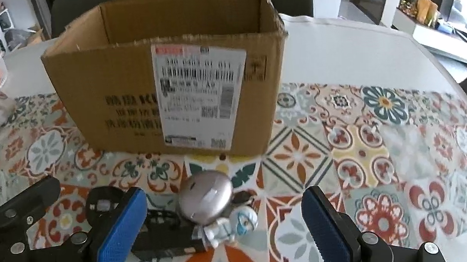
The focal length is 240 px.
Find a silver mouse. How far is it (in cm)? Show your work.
Pixel: (206, 194)
Endpoints: (186, 218), (222, 172)
Size in pixels = √((222 - 186)² + (218 - 172)²) = 58 px
Real size ≈ 5.8 cm
Distance from the camera = focal length × real size / size in pixels = 240 × 5.8 / 58 = 24.0 cm
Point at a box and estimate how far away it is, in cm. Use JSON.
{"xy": [180, 70], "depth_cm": 19.2}
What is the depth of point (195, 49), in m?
0.176
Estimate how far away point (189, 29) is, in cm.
30.5
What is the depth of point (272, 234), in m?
0.218
